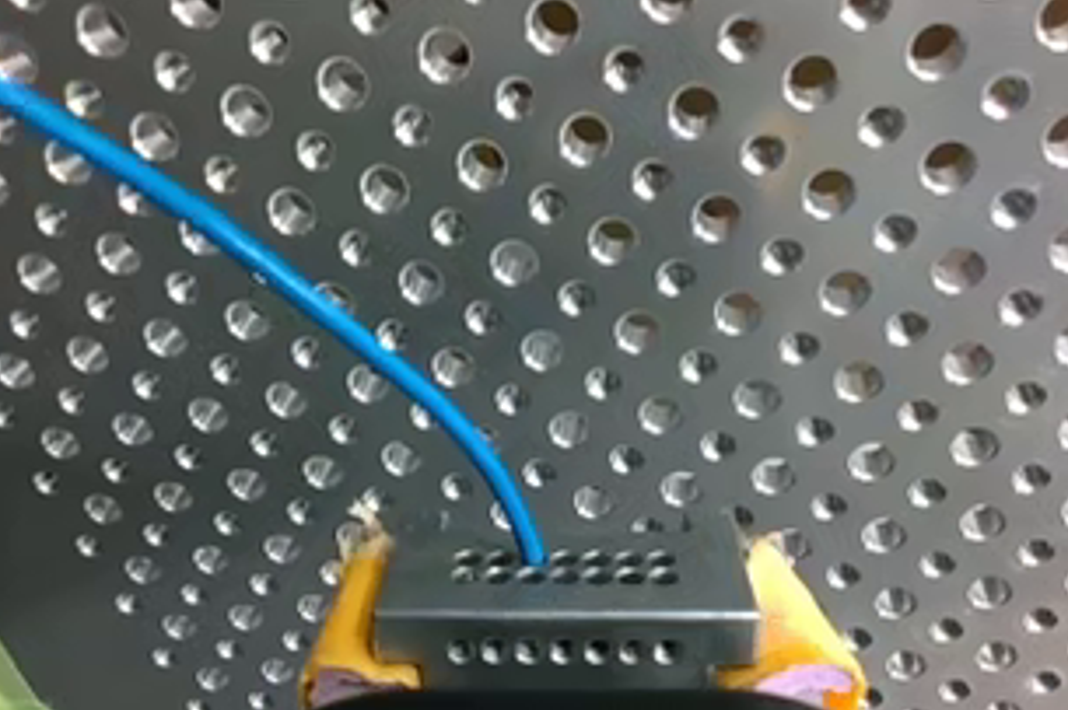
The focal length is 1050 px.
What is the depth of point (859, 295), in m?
0.201
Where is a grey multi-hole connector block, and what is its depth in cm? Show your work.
Pixel: (621, 617)
Edge pixels: (379, 607), (754, 602)
Apparent size = sqrt((754 - 379)^2 + (607 - 602)^2) = 375 px
Physical size: about 4.0 cm
Distance from the camera = focal length * physical size / apparent size = 1050 * 4.0 / 375 = 11.2 cm
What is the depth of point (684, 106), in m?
0.187
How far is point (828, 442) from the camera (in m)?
0.219
